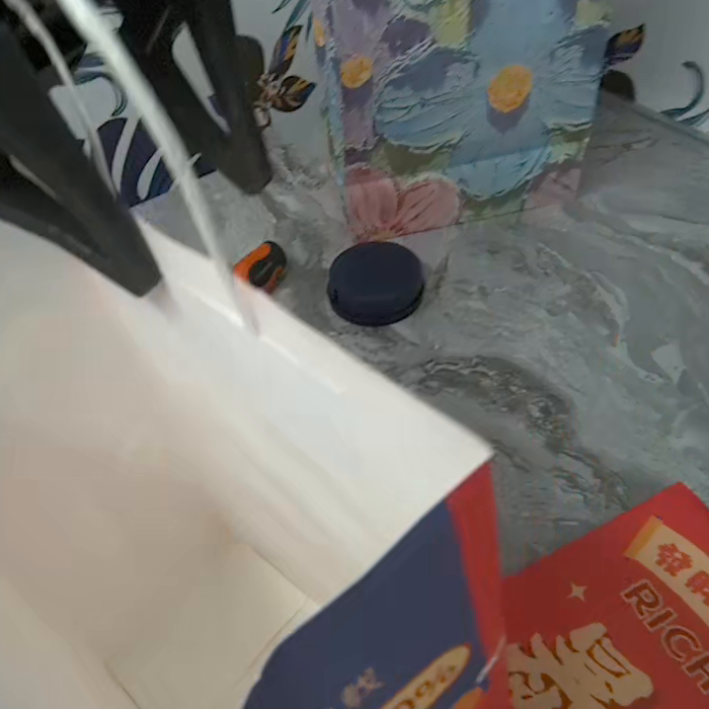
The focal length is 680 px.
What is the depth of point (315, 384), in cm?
19.1
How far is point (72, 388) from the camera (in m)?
0.30
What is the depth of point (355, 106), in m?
0.55
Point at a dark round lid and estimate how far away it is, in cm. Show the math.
Location: (375, 283)
Edges: (326, 284), (426, 284)
Size in pixels = 426 − 326 = 100 px
True size ≈ 8.3 cm
Depth = focal length × true size ÷ size in pixels = 680 × 8.3 ÷ 100 = 56.4 cm
